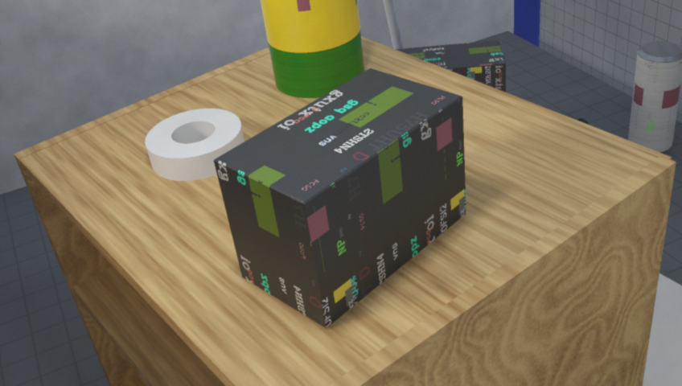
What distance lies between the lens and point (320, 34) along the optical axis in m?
0.601

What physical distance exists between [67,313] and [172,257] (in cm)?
44.8

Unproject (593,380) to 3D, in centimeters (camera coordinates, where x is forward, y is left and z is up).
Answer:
(55.5, -17.8, -13.3)

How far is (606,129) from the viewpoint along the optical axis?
3.452 ft

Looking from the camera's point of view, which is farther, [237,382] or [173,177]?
[173,177]

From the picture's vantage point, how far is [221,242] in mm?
487

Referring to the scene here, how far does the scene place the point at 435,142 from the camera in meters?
0.431

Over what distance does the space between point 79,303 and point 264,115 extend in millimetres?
243

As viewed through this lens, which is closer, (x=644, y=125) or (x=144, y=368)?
(x=144, y=368)

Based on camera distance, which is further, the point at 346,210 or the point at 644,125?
the point at 644,125

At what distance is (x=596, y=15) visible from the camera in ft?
4.108

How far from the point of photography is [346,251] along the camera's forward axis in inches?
15.91

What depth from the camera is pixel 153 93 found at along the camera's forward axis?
1.122m

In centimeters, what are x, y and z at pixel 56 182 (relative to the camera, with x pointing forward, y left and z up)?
(56.9, 20.6, 0.7)

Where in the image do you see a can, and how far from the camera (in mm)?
(655, 95), 942 mm

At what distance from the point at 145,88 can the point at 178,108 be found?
49.6 centimetres

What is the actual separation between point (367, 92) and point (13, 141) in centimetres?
76.9

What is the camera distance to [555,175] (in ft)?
1.657
